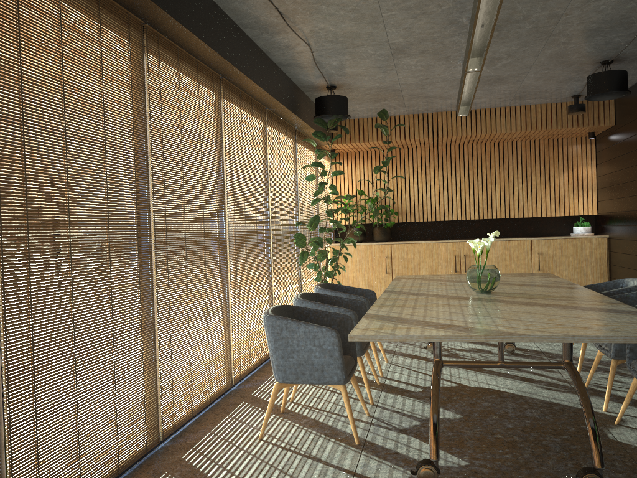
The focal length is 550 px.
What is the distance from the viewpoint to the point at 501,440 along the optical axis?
154 inches

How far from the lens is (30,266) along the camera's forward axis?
2.79 m

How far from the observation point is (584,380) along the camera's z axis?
17.4 feet

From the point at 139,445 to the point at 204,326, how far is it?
4.22ft

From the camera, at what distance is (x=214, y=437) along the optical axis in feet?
13.6

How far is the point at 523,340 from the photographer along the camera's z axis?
2.96 metres

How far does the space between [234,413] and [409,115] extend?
256 inches

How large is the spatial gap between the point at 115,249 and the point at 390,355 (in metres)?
4.04

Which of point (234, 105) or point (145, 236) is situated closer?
point (145, 236)

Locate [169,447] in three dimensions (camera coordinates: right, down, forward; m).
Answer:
(-1.08, 1.51, 3.99)

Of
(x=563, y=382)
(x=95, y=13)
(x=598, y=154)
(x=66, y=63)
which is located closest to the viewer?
(x=66, y=63)

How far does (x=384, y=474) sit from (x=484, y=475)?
60 cm

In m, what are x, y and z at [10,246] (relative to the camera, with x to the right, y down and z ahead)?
(-1.48, 0.04, 2.66)

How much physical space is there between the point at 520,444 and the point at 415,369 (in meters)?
2.15

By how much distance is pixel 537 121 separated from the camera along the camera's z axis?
9.14 metres

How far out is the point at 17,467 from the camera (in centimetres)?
266

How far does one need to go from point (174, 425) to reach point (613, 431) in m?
3.25

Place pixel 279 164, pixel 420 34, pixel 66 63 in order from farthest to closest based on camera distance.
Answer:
pixel 279 164 → pixel 420 34 → pixel 66 63

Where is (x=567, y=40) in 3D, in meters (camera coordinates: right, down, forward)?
(2.69, -2.15, 5.97)

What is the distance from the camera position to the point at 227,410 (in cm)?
479

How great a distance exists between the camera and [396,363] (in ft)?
20.5

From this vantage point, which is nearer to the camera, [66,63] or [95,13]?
[66,63]

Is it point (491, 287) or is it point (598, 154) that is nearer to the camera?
point (491, 287)
